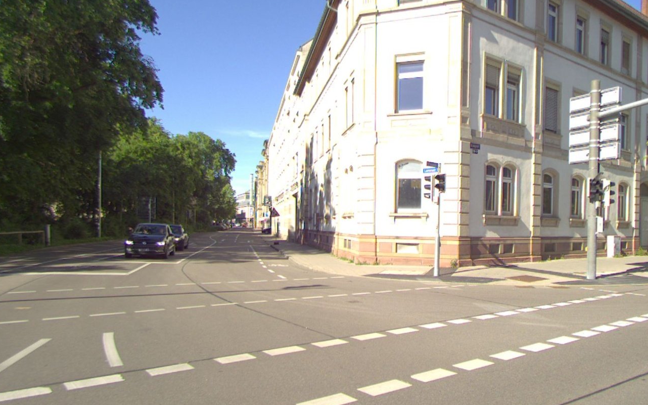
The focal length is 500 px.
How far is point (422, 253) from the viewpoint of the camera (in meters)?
18.2

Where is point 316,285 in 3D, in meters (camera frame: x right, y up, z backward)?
(-0.18, -2.05, -12.79)

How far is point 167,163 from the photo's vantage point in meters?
55.9

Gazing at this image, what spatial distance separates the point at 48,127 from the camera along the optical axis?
1001 inches

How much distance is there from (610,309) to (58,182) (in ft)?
112

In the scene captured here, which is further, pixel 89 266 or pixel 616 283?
pixel 89 266

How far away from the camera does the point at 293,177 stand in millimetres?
48637

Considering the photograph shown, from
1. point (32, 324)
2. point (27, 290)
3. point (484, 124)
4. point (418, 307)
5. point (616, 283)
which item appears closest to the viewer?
point (32, 324)

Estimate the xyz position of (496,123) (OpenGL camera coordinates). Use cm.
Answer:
(662, 291, -1897)

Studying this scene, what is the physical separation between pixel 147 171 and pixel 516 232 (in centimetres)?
3564

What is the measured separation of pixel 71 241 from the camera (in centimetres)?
3161

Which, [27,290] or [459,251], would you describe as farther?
[459,251]

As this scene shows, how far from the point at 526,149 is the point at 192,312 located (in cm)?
1605

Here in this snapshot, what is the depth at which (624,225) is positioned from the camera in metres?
25.4

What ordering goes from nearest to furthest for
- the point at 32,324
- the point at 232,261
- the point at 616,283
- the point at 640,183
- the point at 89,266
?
the point at 32,324 → the point at 616,283 → the point at 89,266 → the point at 232,261 → the point at 640,183

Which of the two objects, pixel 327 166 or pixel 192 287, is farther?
pixel 327 166

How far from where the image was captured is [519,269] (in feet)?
54.5

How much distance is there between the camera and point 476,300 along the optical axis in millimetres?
10224

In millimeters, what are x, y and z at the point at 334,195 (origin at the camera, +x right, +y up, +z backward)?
(592, 355, -26724)

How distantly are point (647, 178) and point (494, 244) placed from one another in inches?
565

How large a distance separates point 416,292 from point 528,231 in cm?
1076

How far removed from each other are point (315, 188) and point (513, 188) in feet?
53.4

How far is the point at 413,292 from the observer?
11509 millimetres
